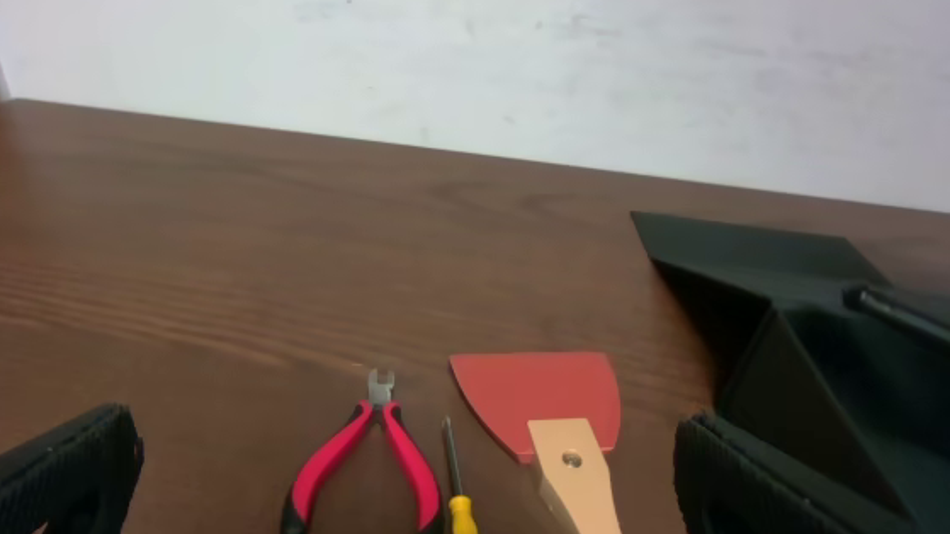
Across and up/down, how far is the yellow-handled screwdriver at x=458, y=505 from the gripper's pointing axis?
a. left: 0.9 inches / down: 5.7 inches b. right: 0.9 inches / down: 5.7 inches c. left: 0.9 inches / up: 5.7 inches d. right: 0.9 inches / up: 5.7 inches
b
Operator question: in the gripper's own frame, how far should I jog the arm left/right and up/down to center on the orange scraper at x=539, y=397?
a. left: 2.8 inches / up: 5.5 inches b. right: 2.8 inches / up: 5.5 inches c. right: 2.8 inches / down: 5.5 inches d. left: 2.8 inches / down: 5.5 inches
c
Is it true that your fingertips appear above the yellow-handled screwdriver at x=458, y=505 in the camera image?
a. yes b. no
a
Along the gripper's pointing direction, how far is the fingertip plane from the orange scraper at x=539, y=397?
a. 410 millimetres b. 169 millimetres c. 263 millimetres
b
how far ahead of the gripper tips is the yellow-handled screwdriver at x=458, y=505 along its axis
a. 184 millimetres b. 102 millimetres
b
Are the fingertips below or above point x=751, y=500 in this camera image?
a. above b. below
a
